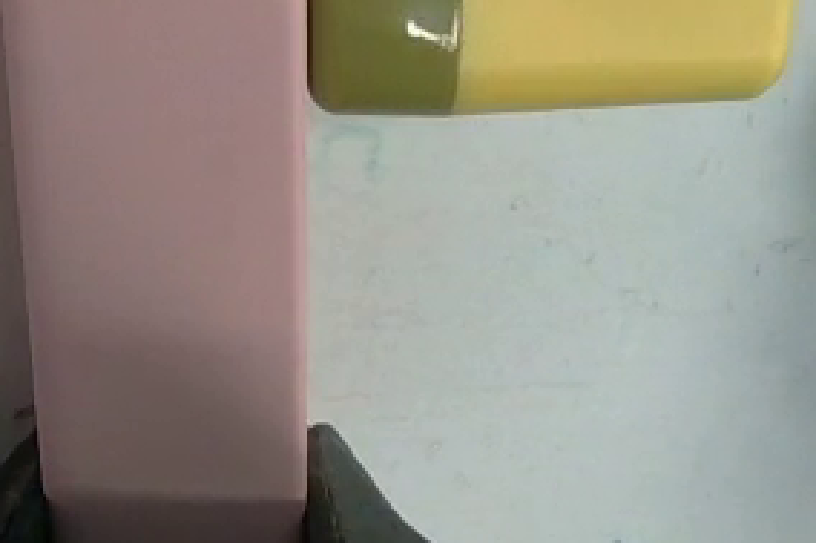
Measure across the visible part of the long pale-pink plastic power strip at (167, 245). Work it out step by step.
True size ≈ 2.6 cm
Edge pixels: (24, 248), (302, 244)
Apparent size = √((302 − 24)² + (248 − 244)²) = 278 px
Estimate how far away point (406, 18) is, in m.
0.109
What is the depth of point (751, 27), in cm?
11.8
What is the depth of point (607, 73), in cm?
11.6
